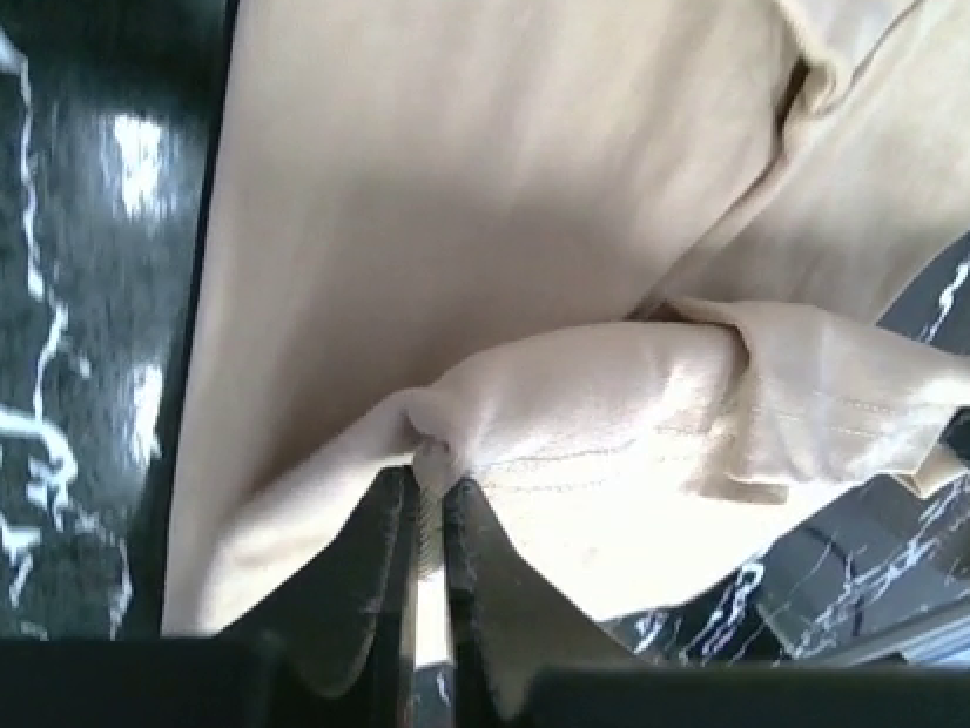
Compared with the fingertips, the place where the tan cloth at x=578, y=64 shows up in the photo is higher.
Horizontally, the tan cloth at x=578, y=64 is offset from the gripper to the right.
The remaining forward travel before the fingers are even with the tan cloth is 7.7 centimetres.
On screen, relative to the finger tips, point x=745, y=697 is lower.
